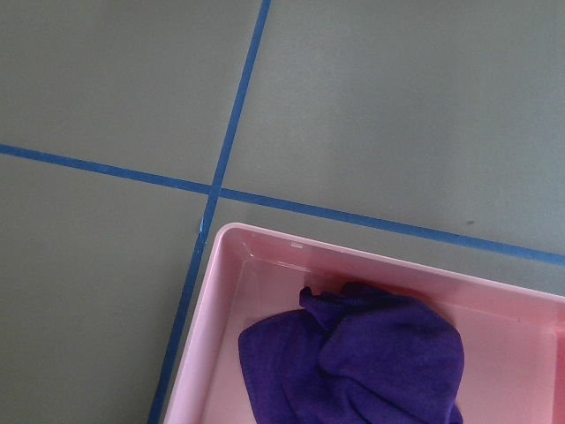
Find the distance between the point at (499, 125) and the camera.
The depth of the point at (499, 125) is 43.5 cm.
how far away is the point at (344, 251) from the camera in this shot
The distance between the camera and the point at (344, 251) comes out to 30.2 cm.
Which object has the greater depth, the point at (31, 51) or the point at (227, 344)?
Between the point at (227, 344) and the point at (31, 51), the one that lies farther from the camera is the point at (31, 51).
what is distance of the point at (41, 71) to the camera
The estimated depth of the point at (41, 71) from the camera is 46.2 cm.
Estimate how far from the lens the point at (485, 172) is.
The distance between the lens and the point at (485, 172) is 42.2 cm.
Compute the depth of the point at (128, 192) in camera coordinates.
In camera coordinates, the point at (128, 192) has a depth of 42.3 cm.
